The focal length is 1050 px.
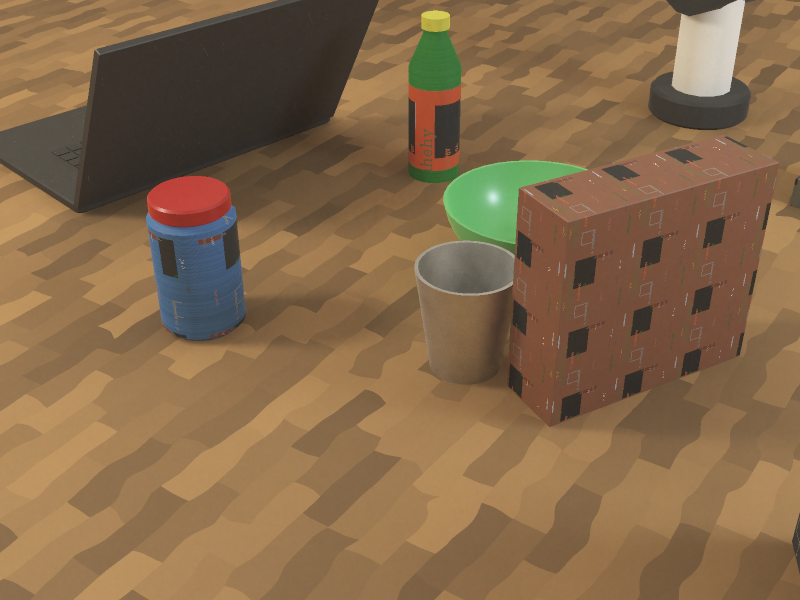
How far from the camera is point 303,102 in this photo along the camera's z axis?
123.9 cm

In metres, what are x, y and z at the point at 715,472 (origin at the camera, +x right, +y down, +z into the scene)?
(0.230, 0.126, 0.765)

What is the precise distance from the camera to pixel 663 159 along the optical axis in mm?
794

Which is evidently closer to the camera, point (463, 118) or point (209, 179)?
point (209, 179)

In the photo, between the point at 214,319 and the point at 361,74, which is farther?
the point at 361,74

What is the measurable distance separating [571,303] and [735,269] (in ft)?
0.530

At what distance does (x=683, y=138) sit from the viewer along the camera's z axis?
126.8 centimetres

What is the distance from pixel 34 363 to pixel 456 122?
0.516 metres

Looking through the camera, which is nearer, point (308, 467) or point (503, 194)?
point (308, 467)

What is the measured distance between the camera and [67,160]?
1.196 meters

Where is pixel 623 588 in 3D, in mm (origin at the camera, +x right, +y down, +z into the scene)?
(144, 185, 673)

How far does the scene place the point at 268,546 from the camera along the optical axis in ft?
2.314

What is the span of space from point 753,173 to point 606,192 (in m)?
0.122

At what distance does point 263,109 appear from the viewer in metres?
1.192

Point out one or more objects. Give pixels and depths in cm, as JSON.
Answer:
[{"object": "bottle", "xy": [434, 103], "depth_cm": 111.9}, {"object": "laptop", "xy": [192, 99], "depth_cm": 108.6}]

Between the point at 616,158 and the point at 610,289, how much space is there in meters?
0.492

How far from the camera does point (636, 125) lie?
1302 millimetres

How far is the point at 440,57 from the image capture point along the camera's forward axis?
1099 mm
